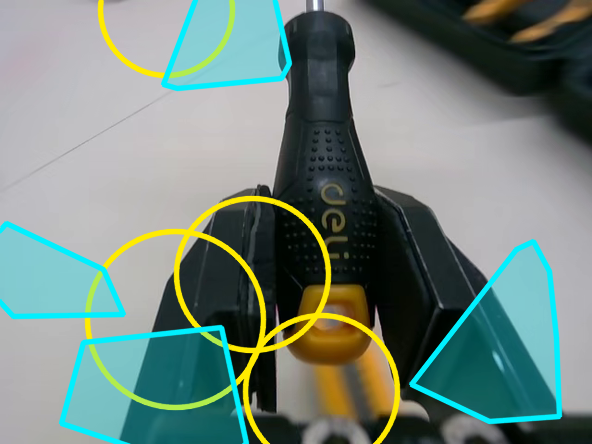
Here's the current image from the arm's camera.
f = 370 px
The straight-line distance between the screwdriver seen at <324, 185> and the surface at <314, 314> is 1 inch.
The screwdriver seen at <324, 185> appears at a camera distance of 3 inches.
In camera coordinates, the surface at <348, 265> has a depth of 3 inches.
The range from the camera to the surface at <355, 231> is 3 inches.
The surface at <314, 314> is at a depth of 3 inches.
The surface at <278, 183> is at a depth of 3 inches.
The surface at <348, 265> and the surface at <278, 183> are 1 inch apart.
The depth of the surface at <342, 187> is 3 inches.
